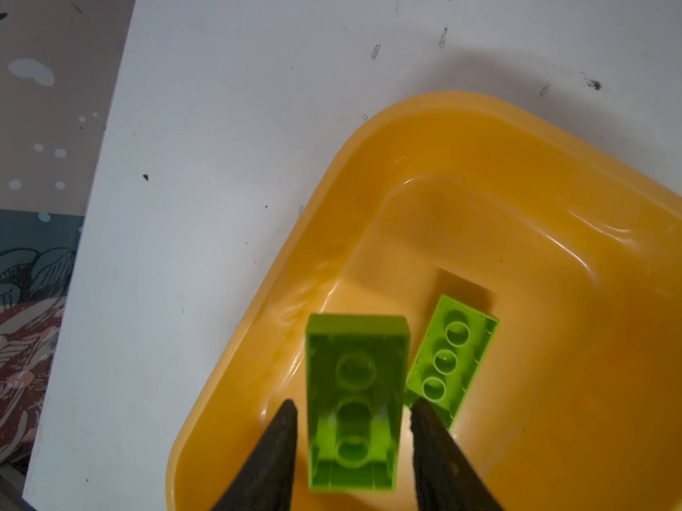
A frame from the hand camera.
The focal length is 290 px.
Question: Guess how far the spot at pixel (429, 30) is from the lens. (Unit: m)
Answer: Maybe 0.166 metres.

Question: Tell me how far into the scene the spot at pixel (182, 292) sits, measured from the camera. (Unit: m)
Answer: 0.225 metres from the camera.

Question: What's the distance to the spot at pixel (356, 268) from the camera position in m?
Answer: It's 0.180 metres away.

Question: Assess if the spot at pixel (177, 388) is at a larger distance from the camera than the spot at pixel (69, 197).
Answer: No

